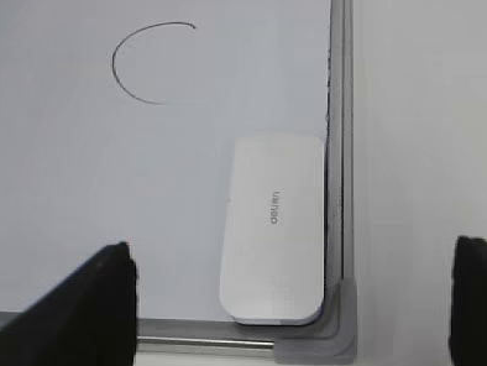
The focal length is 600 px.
How far must the jaws travel forward to reach the level of the eraser? [m] -> 0.221 m
Sideways move to line up with the eraser, please. [m] -> Left: 0.008 m
